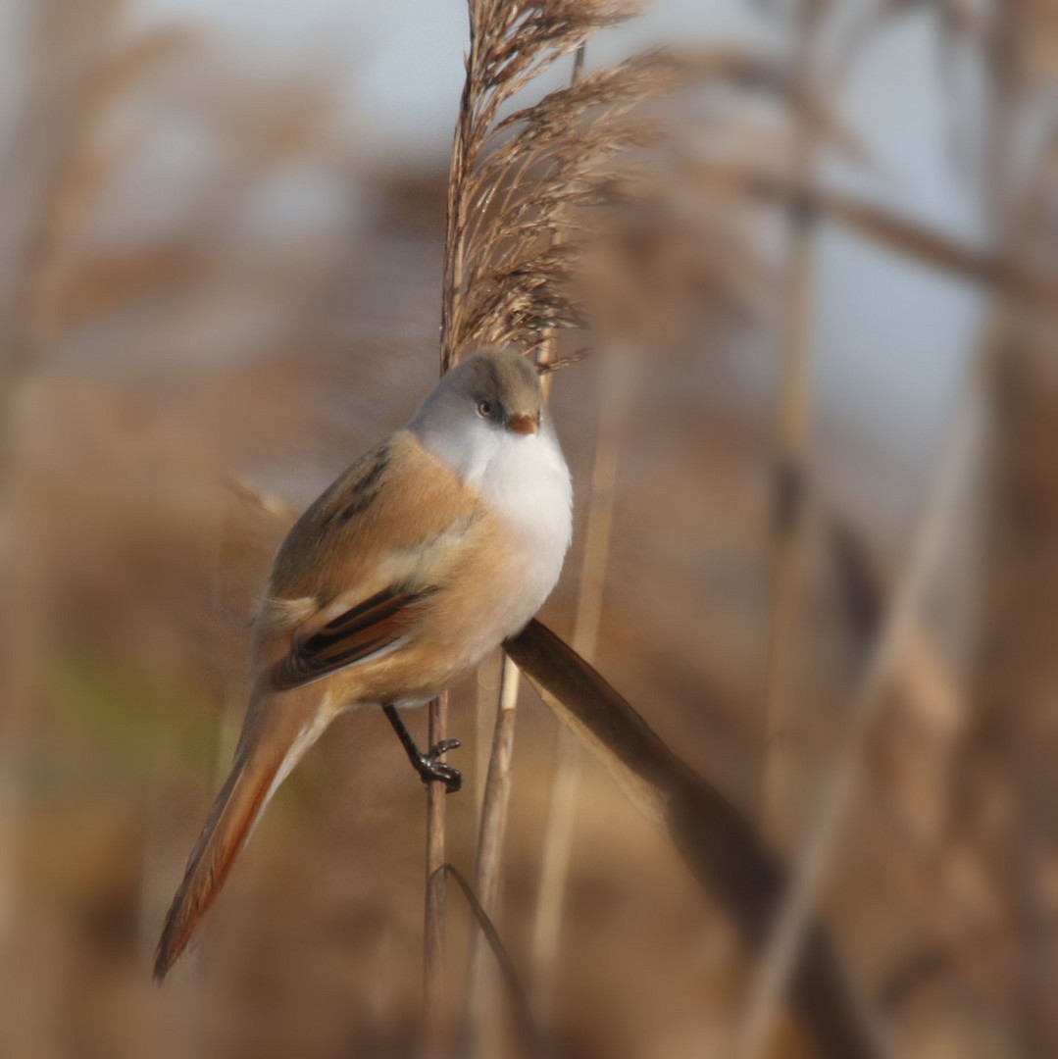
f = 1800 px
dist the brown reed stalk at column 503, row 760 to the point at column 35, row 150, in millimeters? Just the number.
193

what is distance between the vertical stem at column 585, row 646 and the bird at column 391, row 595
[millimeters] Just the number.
38

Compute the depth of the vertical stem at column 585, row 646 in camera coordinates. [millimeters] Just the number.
339

